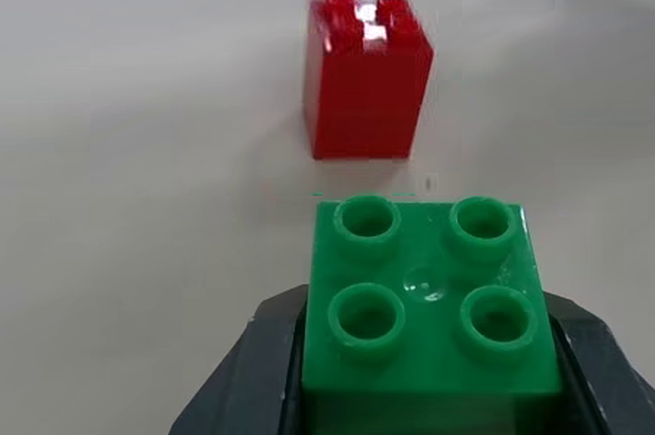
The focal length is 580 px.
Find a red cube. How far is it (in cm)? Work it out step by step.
Position in the image: (371, 54)
Edge pixels: (365, 157), (370, 3)
Apparent size = √((370 − 365)² + (157 − 3)²) = 154 px
Actual size ≈ 4.8 cm
Depth = focal length × actual size ÷ apparent size = 580 × 4.8 ÷ 154 = 18.1 cm
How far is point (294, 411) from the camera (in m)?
0.065
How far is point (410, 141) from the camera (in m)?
0.192
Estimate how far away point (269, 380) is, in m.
0.066
